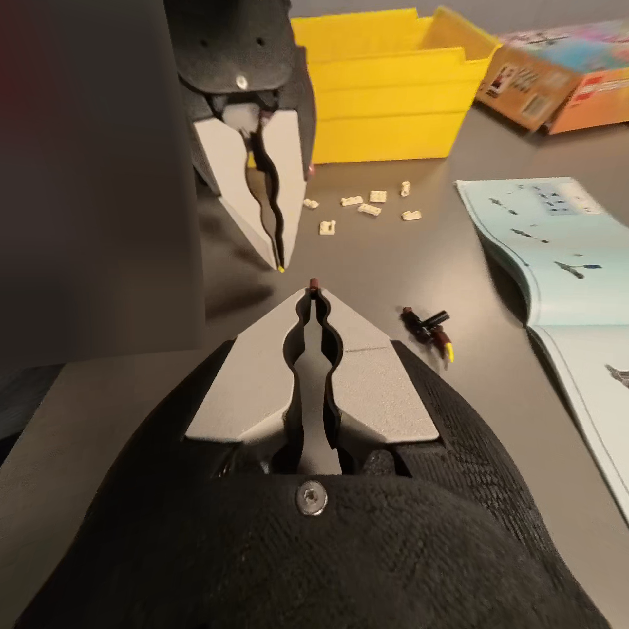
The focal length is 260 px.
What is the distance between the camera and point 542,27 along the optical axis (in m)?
2.033

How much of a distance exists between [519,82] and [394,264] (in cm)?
34.9

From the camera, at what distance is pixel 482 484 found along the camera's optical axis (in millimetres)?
55

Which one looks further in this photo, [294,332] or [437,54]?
[437,54]

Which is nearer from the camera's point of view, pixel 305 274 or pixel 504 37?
pixel 305 274

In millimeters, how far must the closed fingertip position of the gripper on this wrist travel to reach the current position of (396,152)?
267

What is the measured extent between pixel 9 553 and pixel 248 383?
0.174 metres

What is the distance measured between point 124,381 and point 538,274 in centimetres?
30.2

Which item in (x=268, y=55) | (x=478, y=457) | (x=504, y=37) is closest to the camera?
(x=478, y=457)

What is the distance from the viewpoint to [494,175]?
30.0cm

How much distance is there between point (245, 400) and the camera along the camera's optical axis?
74 millimetres

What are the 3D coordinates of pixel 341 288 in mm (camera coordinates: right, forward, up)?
(22, 219, 22)

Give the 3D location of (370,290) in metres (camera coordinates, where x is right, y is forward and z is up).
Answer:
(0.046, 0.216, 0.020)

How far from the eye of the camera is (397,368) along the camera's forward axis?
3.31 inches

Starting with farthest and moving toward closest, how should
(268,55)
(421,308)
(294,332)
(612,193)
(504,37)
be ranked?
(504,37) → (612,193) → (421,308) → (268,55) → (294,332)

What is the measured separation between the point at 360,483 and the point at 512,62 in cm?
54.4

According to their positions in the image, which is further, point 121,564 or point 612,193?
point 612,193

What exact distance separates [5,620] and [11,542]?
1.22 inches

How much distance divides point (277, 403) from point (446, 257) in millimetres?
216

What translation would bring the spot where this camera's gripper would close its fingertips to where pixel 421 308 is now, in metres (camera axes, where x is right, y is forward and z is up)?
(0.083, 0.050, -0.009)

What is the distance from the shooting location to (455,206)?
10.72 inches

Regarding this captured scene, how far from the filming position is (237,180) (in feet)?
0.559

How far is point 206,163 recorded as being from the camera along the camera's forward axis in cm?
16.2

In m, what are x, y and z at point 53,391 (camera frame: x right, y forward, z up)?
(-0.179, 0.181, -0.053)

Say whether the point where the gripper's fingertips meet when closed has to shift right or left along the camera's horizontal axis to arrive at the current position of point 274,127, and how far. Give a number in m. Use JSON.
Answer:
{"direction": "left", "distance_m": 0.025}

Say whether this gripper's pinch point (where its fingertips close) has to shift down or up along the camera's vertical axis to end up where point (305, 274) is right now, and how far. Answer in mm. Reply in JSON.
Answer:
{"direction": "up", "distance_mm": 21}

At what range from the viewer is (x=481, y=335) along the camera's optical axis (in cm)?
18.7
